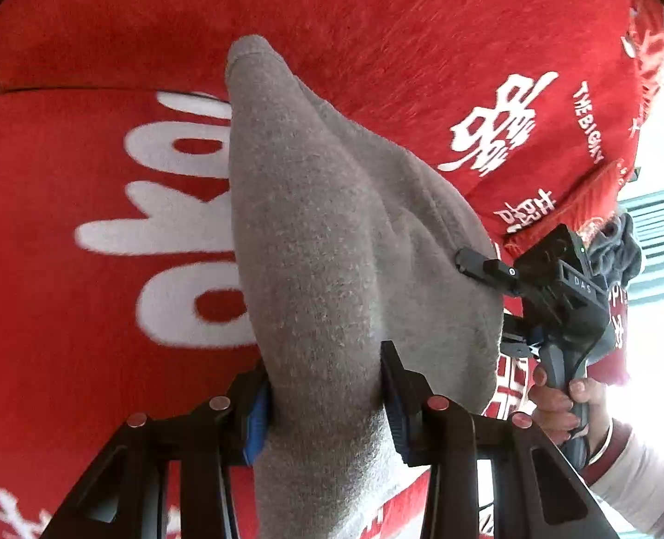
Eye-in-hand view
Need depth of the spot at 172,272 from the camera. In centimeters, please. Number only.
17.4
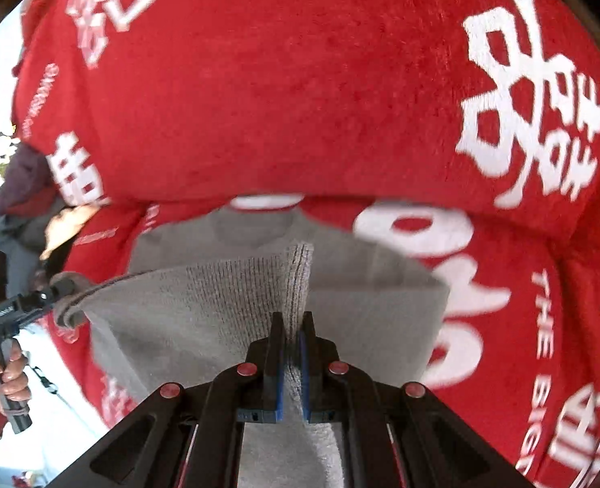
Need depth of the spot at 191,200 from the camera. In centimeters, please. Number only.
38.2
